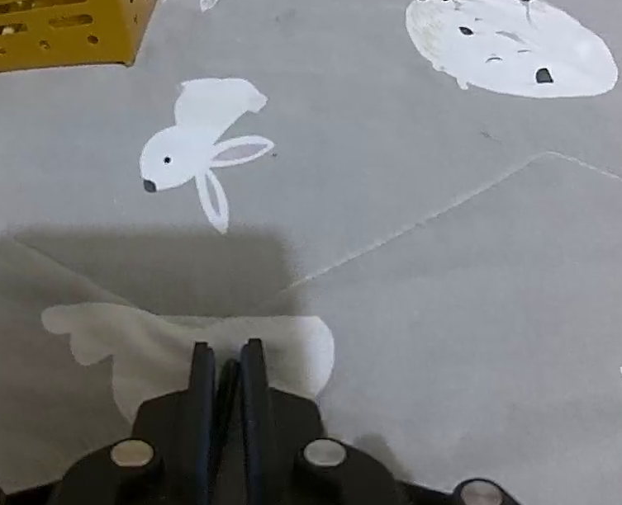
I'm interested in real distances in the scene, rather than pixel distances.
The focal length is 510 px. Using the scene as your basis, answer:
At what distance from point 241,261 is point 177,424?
6.1 cm

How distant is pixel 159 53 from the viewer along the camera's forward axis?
0.628 feet

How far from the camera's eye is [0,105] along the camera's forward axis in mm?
174

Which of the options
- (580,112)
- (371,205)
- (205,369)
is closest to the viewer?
(205,369)

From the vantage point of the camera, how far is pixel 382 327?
5.28 inches

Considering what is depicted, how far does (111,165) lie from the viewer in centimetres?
15.8

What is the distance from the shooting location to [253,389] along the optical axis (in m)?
0.101

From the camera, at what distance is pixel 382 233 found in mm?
150

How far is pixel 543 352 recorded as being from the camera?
0.432 ft

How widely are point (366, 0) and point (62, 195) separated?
0.531ft

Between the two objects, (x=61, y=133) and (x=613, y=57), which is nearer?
(x=61, y=133)

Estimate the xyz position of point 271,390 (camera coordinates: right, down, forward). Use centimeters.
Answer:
(-0.8, 2.9, 10.3)

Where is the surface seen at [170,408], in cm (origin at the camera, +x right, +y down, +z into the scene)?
(-2.6, 3.1, 9.3)

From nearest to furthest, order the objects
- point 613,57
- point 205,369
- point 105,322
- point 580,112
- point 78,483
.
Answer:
point 78,483
point 205,369
point 105,322
point 580,112
point 613,57

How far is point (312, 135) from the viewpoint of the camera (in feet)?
0.553

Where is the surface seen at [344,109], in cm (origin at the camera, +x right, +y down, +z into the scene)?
(1.3, -5.1, 17.7)

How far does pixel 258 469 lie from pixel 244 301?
6.1 cm

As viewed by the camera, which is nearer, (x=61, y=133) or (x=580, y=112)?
(x=61, y=133)

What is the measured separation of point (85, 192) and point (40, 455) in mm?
84

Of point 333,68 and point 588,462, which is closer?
point 588,462

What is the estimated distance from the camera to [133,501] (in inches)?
2.80

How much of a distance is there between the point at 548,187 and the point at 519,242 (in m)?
0.029

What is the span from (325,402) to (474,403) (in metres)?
0.039
